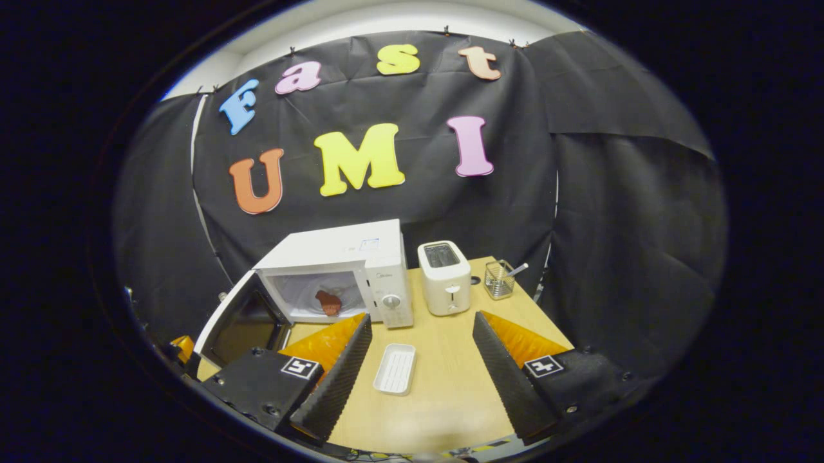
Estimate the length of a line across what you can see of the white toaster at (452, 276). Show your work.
Physical span: about 12.5 cm
Endpoints: (423, 281), (470, 273)
Span in the image = sqrt((470 - 423)^2 + (281 - 273)^2) = 48 px
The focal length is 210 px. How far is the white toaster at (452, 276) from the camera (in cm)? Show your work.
Depth = focal length * physical span / span in the image = 210 * 12.5 / 48 = 54.7 cm
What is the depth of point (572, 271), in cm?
81.9
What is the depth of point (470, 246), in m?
0.938
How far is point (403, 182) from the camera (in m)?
0.822
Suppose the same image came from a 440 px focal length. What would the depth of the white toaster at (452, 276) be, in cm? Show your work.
Depth = focal length * physical span / span in the image = 440 * 12.5 / 48 = 114.6 cm
